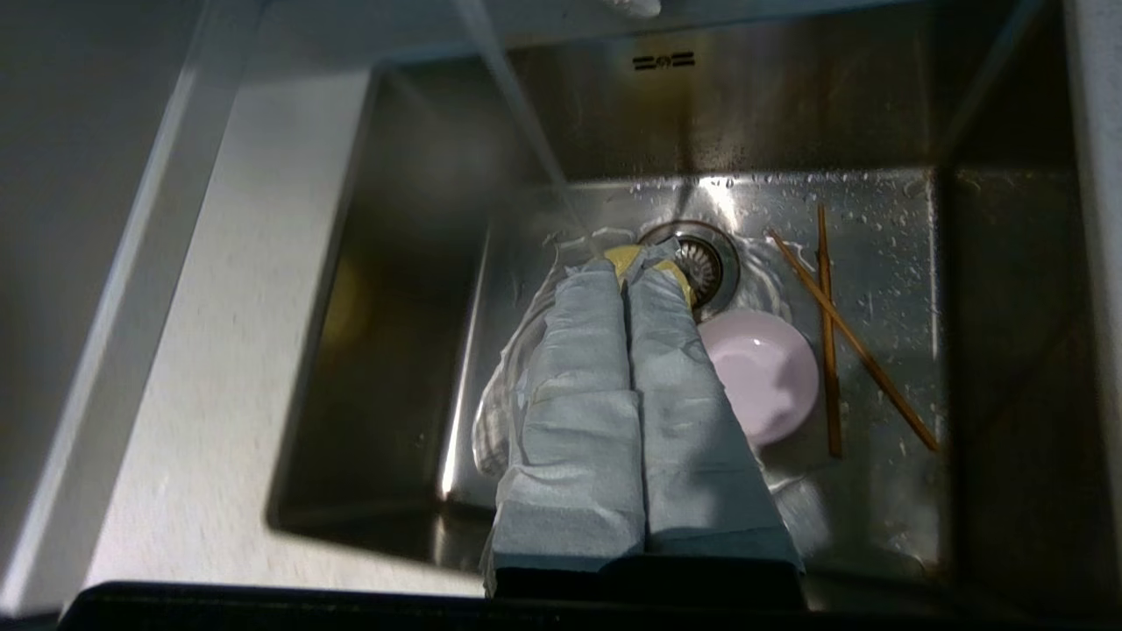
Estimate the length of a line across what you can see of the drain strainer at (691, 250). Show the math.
True size ≈ 10.4 cm
Opposite edges: (671, 222), (729, 302)
Size in pixels = √((729 − 671)² + (302 − 222)²) = 99 px
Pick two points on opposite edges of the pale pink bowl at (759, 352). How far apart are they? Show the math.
True size ≈ 11.7 cm
Opposite edges: (741, 310), (794, 430)
Size in pixels = √((794 − 741)² + (430 − 310)²) = 131 px
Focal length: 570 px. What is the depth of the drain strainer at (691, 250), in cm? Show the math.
Depth = focal length × true size ÷ size in pixels = 570 × 10.4 ÷ 99 = 59.9 cm
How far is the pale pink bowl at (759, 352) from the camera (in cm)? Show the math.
Depth = focal length × true size ÷ size in pixels = 570 × 11.7 ÷ 131 = 50.9 cm
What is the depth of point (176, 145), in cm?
51.0
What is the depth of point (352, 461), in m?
0.477
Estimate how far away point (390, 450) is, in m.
0.521
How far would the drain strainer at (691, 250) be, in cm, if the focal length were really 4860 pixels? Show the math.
Depth = focal length × true size ÷ size in pixels = 4860 × 10.4 ÷ 99 = 510.5 cm
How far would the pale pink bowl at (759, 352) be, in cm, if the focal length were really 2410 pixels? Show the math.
Depth = focal length × true size ÷ size in pixels = 2410 × 11.7 ÷ 131 = 215.2 cm
